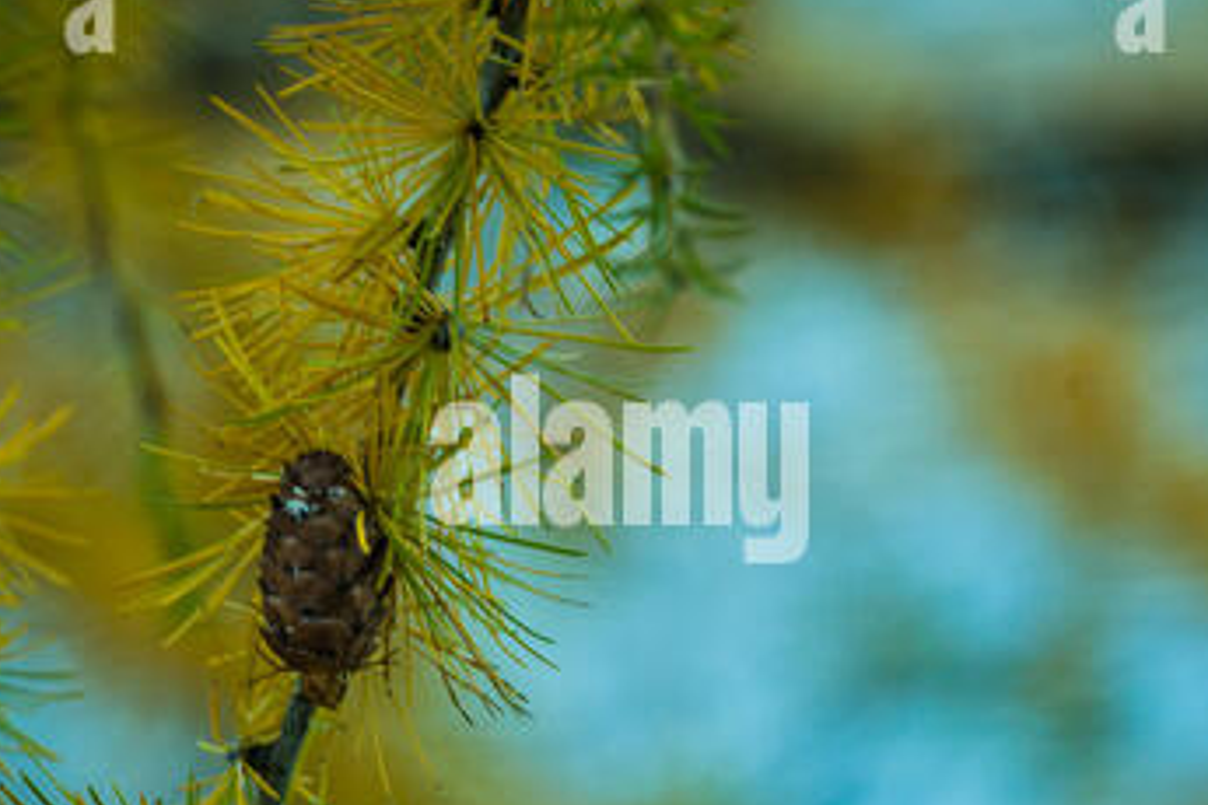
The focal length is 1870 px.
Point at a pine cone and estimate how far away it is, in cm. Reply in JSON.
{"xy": [323, 575], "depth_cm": 23.4}
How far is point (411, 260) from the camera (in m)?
0.238
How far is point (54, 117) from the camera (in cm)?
34.7
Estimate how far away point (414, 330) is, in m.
0.240
